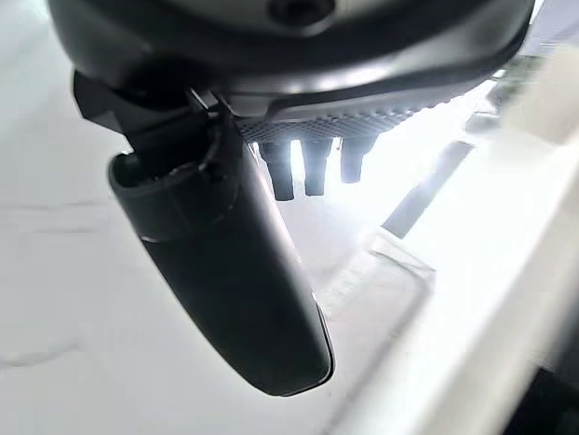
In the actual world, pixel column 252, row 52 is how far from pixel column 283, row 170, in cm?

Roughly 9.2 centimeters in a straight line.

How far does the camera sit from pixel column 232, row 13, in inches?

Maybe 1.6 inches.

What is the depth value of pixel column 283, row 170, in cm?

I'd say 13.7 centimeters.

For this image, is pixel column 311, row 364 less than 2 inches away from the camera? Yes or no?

No

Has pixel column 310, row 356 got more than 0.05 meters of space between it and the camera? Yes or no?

Yes

